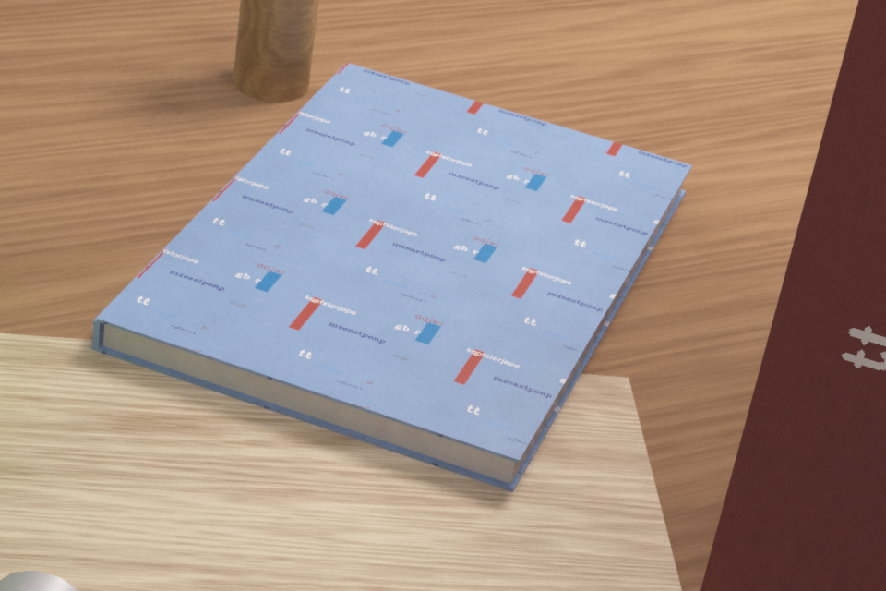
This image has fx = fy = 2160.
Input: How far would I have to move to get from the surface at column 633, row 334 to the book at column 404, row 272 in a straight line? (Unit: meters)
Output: Best guess: 0.072 m.
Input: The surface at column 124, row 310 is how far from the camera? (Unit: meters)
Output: 0.606 m.
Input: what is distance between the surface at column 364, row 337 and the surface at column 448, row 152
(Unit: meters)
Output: I'd say 0.115 m.
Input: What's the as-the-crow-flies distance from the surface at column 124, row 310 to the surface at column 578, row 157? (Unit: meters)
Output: Straight line: 0.182 m.
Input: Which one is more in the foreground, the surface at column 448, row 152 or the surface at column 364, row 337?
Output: Closer: the surface at column 364, row 337
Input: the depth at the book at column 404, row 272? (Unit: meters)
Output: Looks like 0.643 m.
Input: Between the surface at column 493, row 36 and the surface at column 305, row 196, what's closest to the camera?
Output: The surface at column 305, row 196 is nearer the lens.
